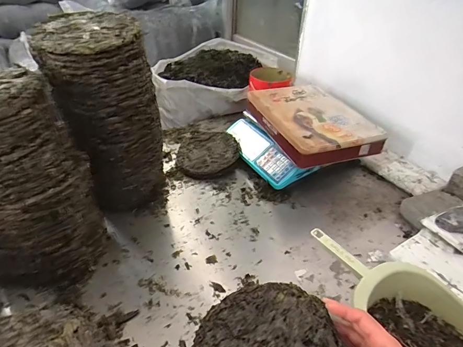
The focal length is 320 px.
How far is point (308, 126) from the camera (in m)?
0.96
